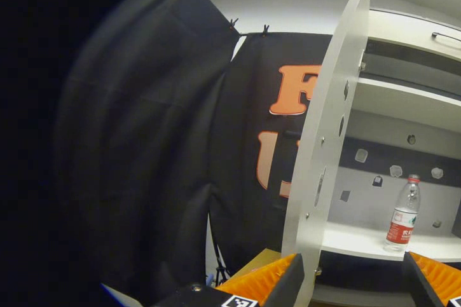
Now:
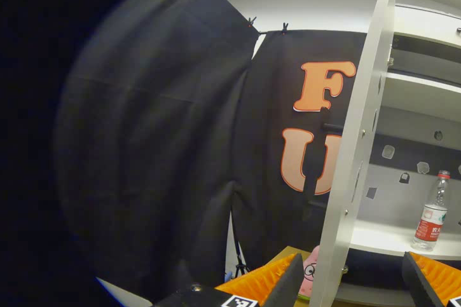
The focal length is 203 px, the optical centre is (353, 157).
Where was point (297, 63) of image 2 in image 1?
[275, 66]
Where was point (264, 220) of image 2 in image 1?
[241, 223]
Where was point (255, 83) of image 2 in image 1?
[233, 86]
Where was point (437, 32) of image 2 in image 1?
[411, 37]
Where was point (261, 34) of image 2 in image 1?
[241, 35]
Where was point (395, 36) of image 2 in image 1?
[369, 41]
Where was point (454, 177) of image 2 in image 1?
[427, 180]
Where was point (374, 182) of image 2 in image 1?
[347, 185]
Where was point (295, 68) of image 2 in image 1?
[273, 71]
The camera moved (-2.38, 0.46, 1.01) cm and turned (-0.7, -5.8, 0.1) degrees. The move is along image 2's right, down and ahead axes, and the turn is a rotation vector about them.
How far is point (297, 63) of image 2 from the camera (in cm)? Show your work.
Match in image 1: (275, 66)
Lens distortion: too large to triangulate
Depth by eye ≈ 93.4 cm
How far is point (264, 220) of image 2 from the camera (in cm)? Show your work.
Match in image 1: (241, 223)
Lens distortion: too large to triangulate
Depth by eye ≈ 90.5 cm
